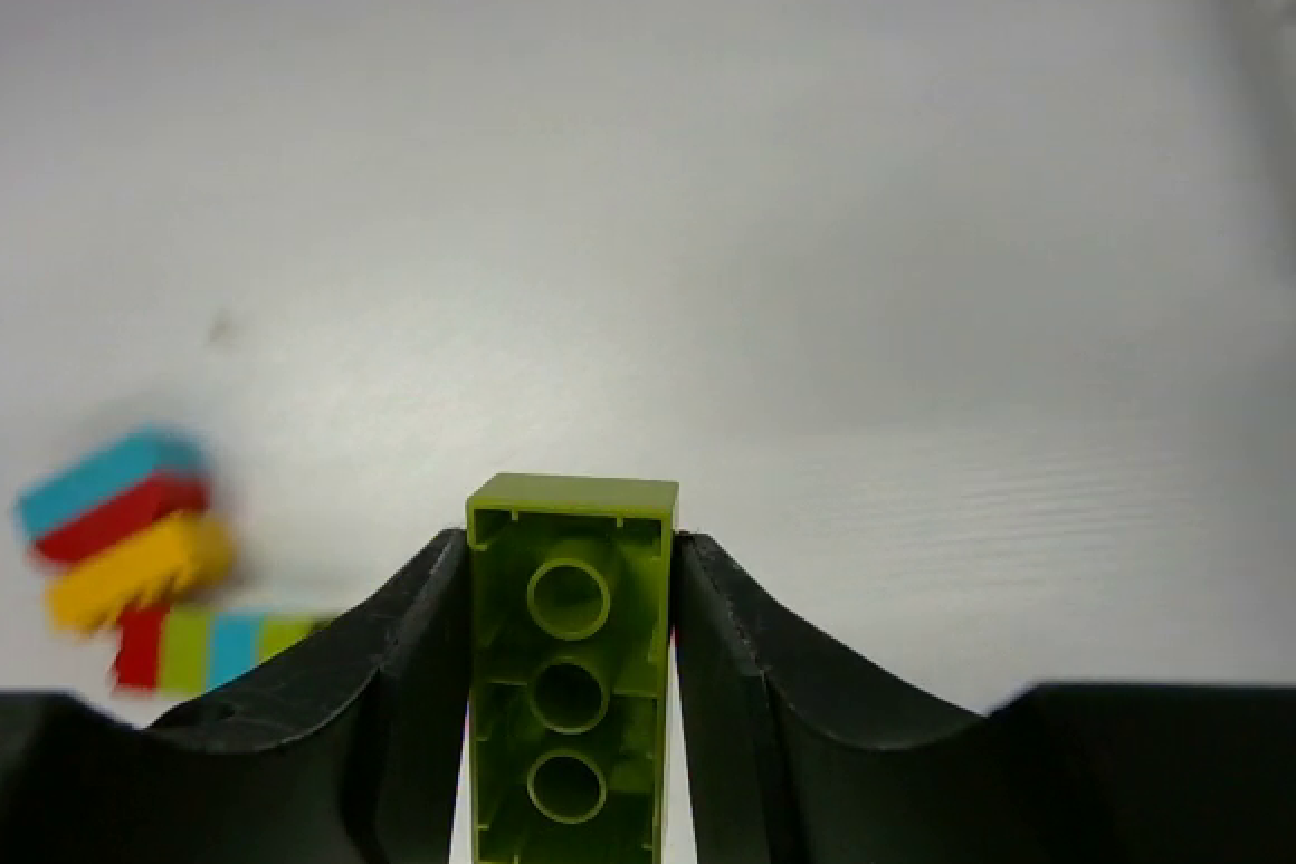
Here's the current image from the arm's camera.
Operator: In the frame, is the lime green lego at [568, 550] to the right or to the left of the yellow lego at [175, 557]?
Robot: right
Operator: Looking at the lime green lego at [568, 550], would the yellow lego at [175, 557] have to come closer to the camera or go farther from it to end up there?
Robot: closer
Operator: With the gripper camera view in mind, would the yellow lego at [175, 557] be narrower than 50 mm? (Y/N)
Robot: Y
